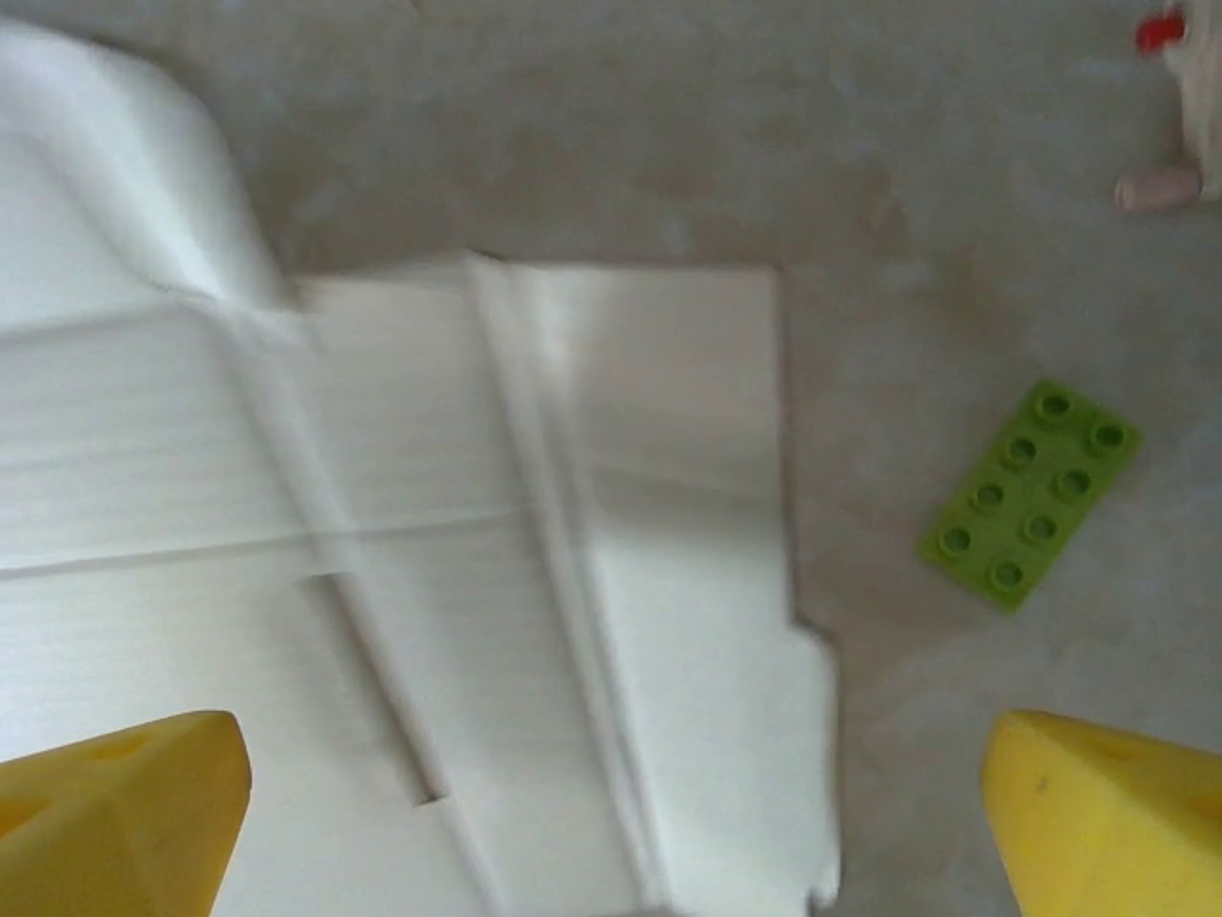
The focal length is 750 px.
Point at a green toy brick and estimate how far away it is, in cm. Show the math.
Pixel: (1054, 459)
Opposite edges: (963, 584), (1095, 405)
Size in the image = √((1095 − 963)² + (584 − 405)²) = 222 px
Real size ≈ 6.4 cm
Distance from the camera = focal length × real size / size in the image = 750 × 6.4 / 222 = 21.6 cm
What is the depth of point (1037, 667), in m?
0.213
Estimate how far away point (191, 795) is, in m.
0.082
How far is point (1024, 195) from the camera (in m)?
0.243
